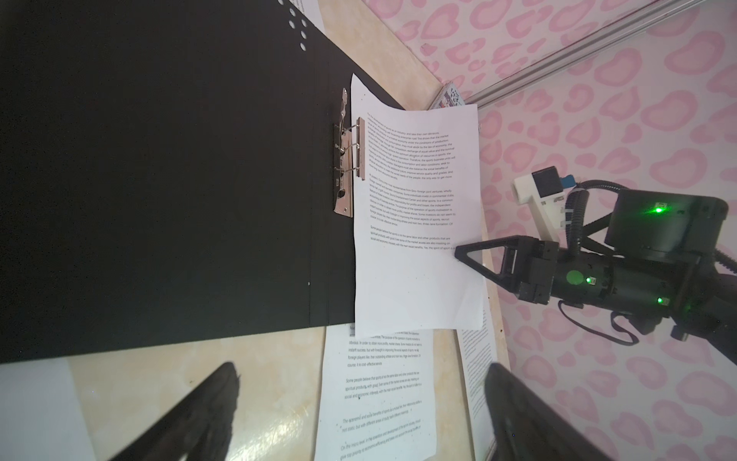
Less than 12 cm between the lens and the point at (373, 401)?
no
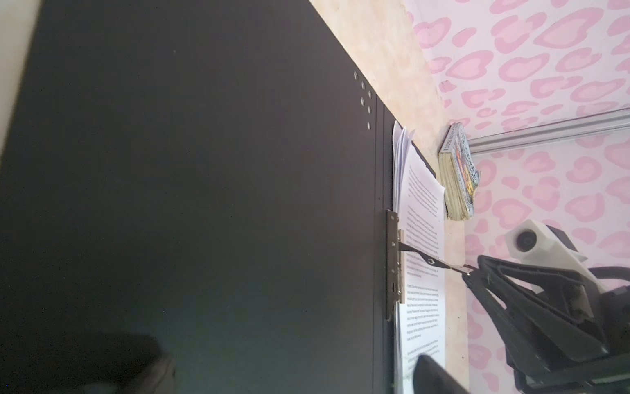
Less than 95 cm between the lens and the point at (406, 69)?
yes
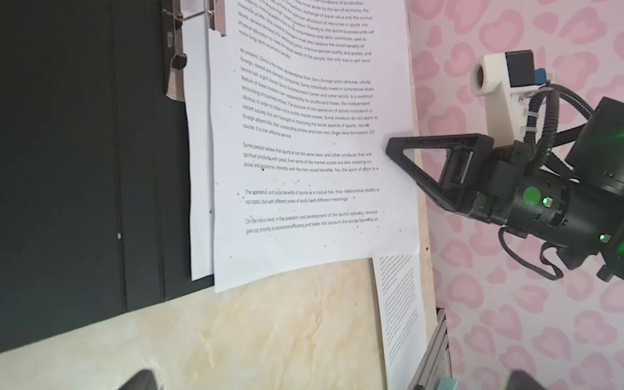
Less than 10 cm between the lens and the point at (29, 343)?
no
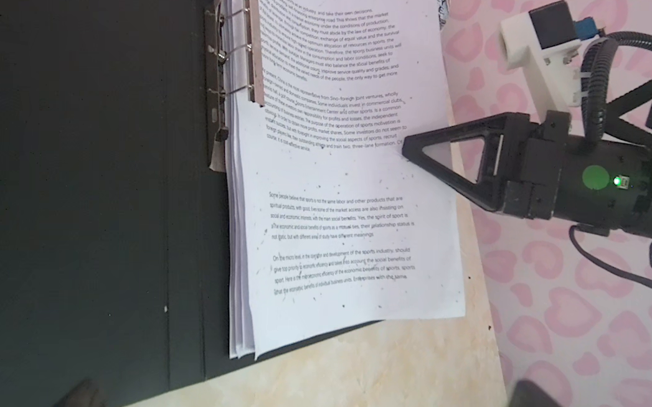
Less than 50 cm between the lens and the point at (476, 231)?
no
